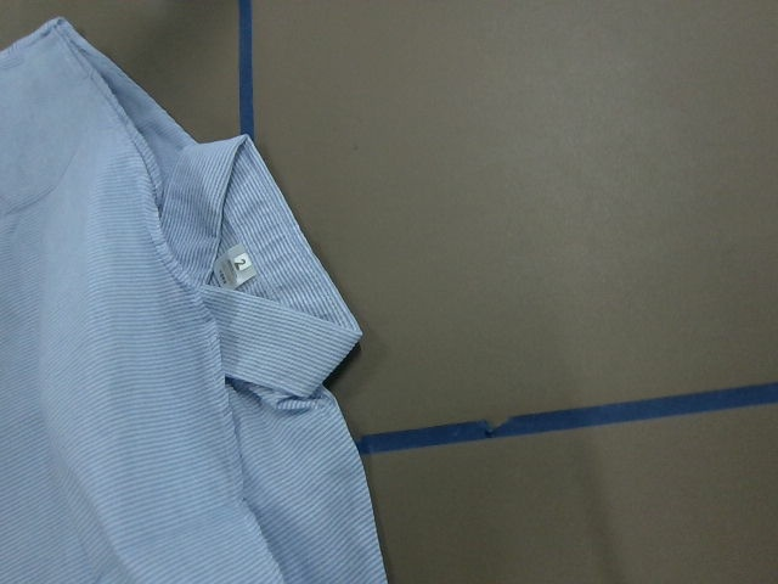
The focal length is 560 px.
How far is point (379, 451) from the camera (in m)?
0.30
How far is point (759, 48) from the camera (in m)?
0.34
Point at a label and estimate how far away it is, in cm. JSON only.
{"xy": [234, 268], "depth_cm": 35.0}
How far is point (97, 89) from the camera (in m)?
0.39
